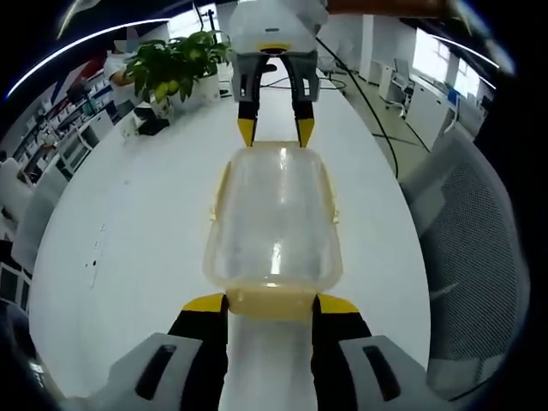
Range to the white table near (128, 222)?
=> 0.270 meters
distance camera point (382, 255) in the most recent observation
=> 0.216 meters
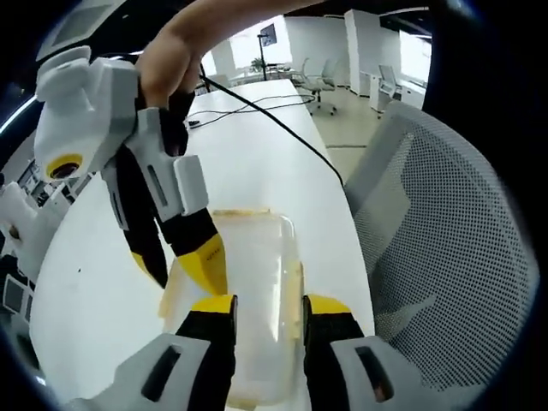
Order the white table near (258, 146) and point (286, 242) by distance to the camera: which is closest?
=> point (286, 242)
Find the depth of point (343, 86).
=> 3.834 meters
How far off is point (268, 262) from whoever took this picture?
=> 0.222 meters
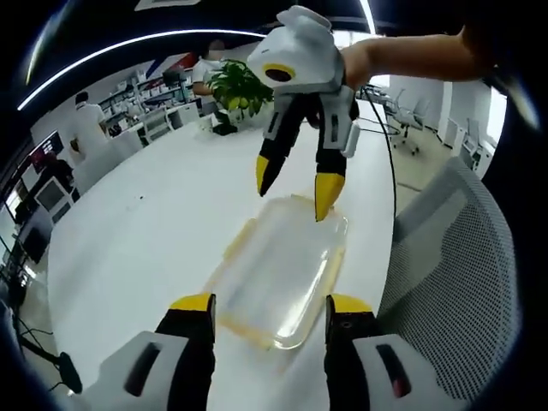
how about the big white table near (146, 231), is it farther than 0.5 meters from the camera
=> no
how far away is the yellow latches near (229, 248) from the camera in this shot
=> 0.279 meters
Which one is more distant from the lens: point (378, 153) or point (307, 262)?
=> point (378, 153)
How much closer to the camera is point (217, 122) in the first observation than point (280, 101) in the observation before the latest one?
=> 0.290 meters
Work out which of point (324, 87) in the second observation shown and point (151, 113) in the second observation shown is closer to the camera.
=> point (151, 113) in the second observation shown
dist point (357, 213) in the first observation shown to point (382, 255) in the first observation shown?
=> 0.076 meters
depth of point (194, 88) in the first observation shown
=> 0.452 meters
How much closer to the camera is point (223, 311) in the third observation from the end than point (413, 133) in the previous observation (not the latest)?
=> 0.061 meters
